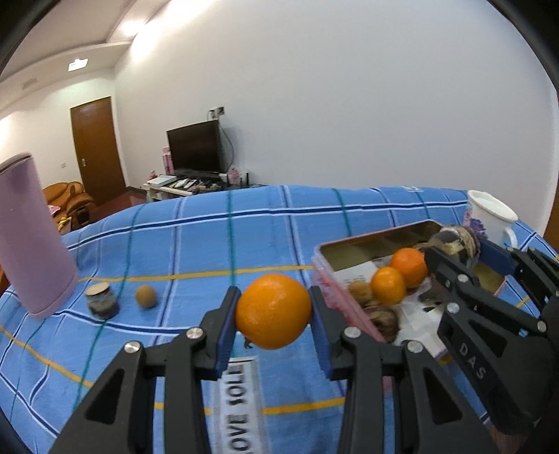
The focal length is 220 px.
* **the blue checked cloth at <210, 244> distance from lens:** 27 cm
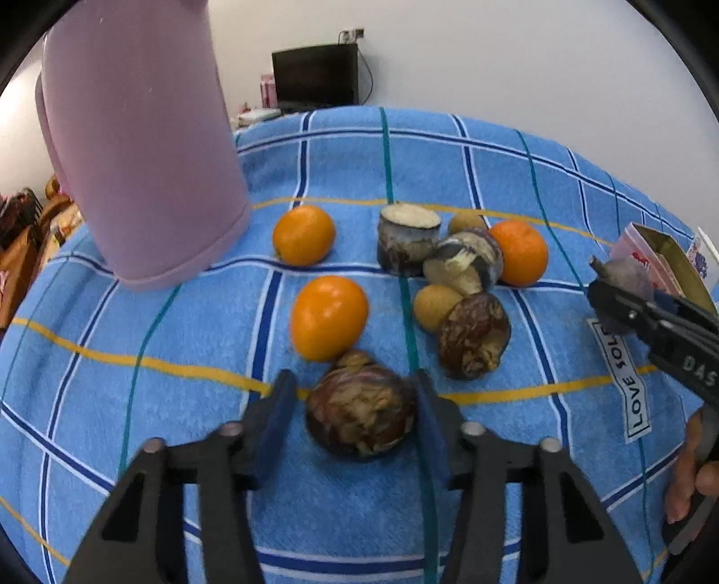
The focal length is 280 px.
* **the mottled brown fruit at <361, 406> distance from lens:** 9 cm
